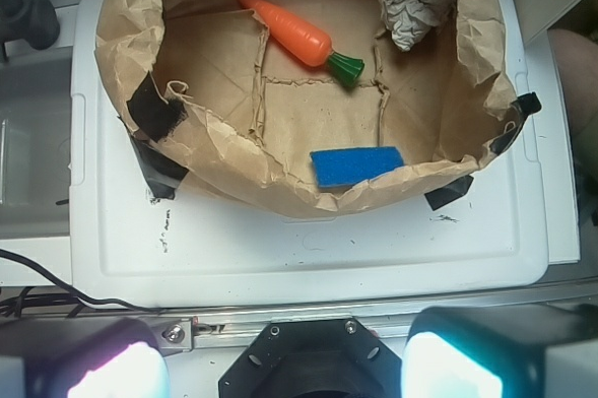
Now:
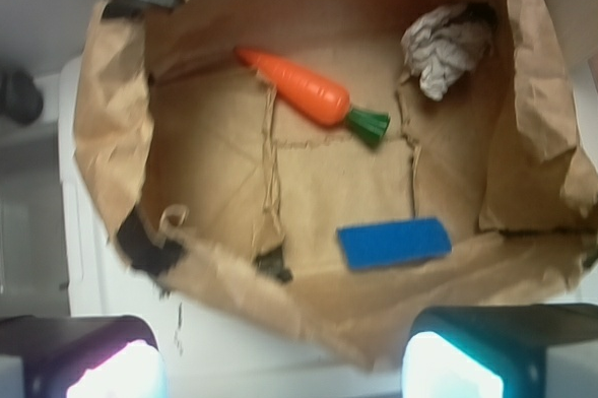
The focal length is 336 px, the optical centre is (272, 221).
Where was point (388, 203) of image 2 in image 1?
[357, 138]
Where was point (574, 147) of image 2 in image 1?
[498, 72]
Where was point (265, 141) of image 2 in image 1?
[256, 75]
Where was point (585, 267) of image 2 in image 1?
[491, 151]
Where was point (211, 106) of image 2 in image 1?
[212, 41]
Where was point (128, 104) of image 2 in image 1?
[146, 9]
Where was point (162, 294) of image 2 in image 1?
[154, 199]
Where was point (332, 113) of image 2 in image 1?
[315, 54]
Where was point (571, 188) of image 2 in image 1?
[491, 101]
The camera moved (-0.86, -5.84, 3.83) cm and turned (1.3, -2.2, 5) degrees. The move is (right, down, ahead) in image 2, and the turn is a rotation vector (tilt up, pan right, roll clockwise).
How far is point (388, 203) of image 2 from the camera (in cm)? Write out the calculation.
Same point in image 1: (357, 138)
Lens distortion: small
Without the rotation = (357, 138) rotated by (-1.3, 2.2, -5) degrees = (363, 138)
Shift in y = 138 - 203 = -65 px
Pixels from centre = 138 - 221 = -83 px
Depth = (focal length * move down - pixels from centre * move ahead) / shift = (336 * (-5.84) - (-83) * 3.83) / (-65) = (-1962.24 - (-317.89)) / (-65) = -1644.35 / (-65) = 25.3 cm
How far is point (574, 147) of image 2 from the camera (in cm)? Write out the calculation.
Same point in image 1: (498, 72)
Lens distortion: too large to triangulate
Depth by eye ≈ 13.9 cm
